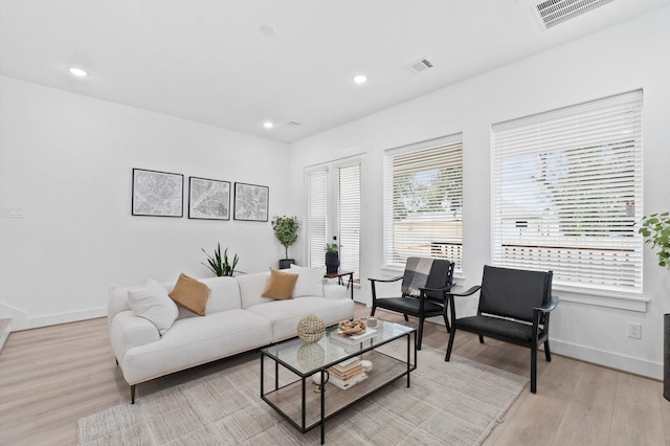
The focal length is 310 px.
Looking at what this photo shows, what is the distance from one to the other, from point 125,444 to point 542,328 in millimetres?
3099

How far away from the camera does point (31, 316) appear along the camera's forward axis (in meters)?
3.72

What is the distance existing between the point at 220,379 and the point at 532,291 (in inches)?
111

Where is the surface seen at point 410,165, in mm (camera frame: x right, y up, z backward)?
(1062, 798, -4312)

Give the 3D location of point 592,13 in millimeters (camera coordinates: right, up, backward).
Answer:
(2114, 1726, -2535)

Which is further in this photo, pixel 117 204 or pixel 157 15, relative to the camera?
pixel 117 204

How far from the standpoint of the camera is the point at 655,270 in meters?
2.51

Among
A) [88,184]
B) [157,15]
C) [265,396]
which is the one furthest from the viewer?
[88,184]

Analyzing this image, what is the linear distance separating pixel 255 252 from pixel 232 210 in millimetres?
884

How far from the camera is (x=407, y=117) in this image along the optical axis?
426 cm

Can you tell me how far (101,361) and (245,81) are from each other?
328 centimetres

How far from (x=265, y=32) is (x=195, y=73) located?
3.95 ft

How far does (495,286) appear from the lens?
3037mm

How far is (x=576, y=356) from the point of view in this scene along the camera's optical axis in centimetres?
287

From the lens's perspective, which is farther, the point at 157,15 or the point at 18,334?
the point at 18,334

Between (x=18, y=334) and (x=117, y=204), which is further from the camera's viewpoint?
(x=117, y=204)

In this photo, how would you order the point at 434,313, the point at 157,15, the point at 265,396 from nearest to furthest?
the point at 265,396
the point at 157,15
the point at 434,313

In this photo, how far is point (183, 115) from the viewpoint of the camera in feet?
15.7

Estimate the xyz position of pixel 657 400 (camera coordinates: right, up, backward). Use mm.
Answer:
(2298, -1263, -2193)

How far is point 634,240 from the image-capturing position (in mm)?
2648

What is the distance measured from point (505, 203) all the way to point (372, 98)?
2.18 m

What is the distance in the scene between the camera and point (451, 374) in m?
2.59

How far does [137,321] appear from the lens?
91.8 inches
